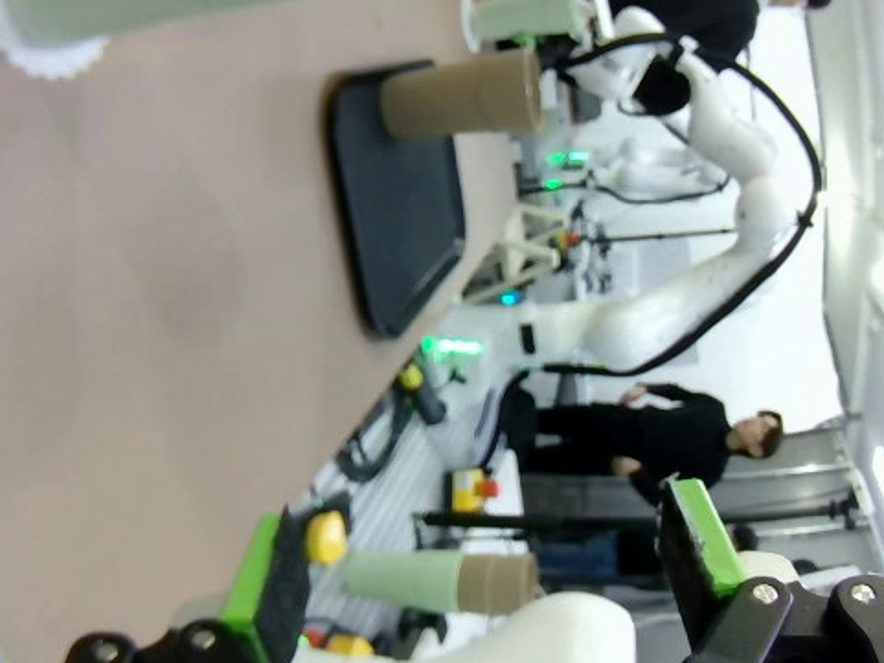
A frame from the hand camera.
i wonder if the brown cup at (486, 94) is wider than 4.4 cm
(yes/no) Yes.
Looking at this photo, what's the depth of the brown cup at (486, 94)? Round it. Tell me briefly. The brown cup at (486, 94) lies at roughly 56 cm from the camera.
